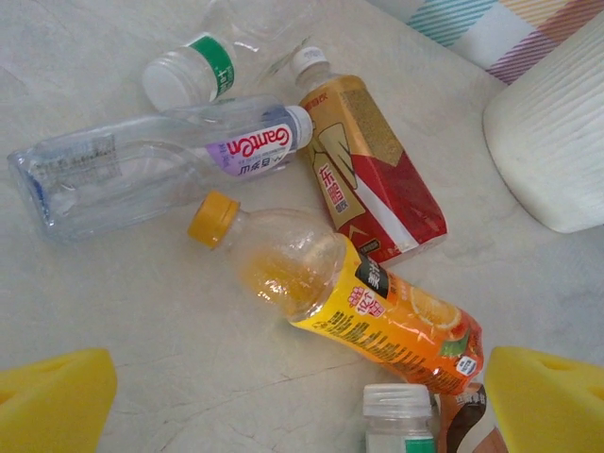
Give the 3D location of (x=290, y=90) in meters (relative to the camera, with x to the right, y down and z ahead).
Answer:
(-0.006, -0.124, 0.332)

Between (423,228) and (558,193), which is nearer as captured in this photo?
(423,228)

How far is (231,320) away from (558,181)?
0.410 meters

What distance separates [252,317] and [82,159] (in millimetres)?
130

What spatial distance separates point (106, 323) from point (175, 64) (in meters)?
0.153

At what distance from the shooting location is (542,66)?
0.449 meters

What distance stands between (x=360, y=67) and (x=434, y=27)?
0.198m

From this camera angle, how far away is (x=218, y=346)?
217 millimetres

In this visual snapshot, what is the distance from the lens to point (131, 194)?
19.0 centimetres

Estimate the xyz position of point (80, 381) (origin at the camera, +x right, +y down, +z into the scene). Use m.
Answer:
(-0.047, 0.033, 0.080)

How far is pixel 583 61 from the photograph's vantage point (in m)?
0.388

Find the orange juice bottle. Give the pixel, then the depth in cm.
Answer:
(377, 316), 21.5 cm

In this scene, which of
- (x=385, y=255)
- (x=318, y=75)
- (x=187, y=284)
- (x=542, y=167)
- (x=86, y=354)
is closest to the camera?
(x=86, y=354)

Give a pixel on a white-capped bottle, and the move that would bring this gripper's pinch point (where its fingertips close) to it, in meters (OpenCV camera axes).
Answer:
[396, 411], offset (0.058, 0.072, 0.123)

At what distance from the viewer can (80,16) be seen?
25.4 cm

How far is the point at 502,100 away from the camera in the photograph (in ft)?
1.586

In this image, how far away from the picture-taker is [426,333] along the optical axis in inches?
8.82

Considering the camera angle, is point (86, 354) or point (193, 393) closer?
point (86, 354)

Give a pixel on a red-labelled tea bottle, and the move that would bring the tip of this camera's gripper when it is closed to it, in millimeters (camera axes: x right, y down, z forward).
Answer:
[363, 170], offset (45, -74, 161)

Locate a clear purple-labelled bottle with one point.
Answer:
(151, 165)

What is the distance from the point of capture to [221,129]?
213 millimetres
